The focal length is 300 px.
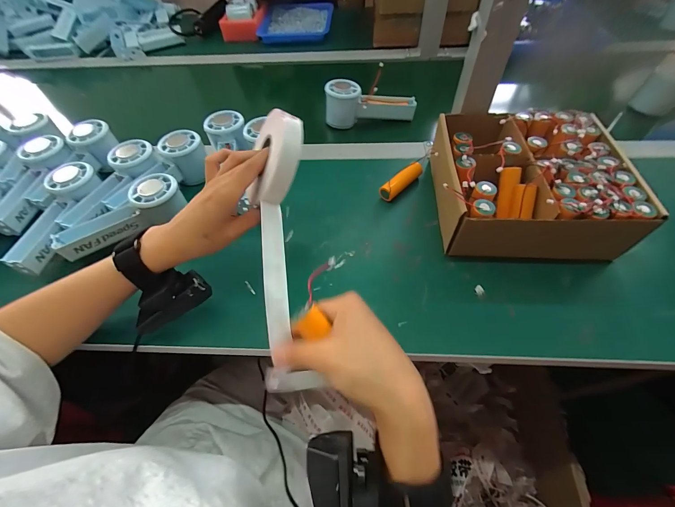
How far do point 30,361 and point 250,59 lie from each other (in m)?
0.71

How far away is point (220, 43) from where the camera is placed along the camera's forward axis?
2.477 feet

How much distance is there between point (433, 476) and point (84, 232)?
43.2 cm

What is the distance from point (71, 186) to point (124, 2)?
0.78m

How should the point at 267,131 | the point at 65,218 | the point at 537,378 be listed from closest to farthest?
1. the point at 267,131
2. the point at 65,218
3. the point at 537,378

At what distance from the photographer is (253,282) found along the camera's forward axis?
353 mm

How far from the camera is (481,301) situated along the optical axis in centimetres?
32.8

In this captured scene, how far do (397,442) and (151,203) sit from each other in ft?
1.18

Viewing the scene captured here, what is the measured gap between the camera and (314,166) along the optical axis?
0.47 m

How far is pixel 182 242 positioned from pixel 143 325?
0.307ft

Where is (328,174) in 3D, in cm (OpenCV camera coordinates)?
(-1.4, -11.8, 45.3)

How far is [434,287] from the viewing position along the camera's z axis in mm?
339

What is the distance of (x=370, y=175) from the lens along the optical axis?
442 mm

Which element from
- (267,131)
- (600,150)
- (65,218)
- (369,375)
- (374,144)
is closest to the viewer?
(369,375)

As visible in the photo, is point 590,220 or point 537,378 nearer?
point 590,220

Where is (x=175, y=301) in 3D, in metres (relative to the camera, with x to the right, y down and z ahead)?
(-0.158, 0.047, 0.294)

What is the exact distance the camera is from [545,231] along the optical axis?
31.4 cm

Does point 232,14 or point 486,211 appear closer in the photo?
point 486,211

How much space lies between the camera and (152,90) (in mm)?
927

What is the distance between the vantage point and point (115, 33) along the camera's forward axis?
2.449 ft

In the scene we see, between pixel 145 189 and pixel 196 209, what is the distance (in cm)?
14.2

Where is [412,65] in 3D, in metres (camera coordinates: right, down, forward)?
(0.172, -0.431, 0.693)

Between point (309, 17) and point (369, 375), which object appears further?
point (309, 17)
